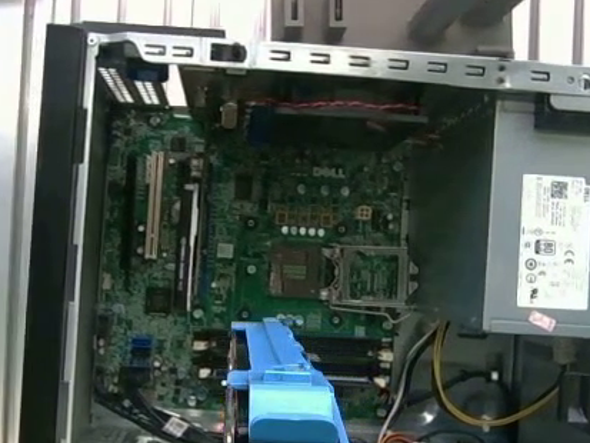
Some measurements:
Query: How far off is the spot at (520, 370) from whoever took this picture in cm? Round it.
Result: Looks like 48 cm.
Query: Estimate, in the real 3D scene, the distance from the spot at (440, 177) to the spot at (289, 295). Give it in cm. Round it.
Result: That's roughly 15 cm.
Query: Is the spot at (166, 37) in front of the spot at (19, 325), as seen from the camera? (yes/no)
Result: yes
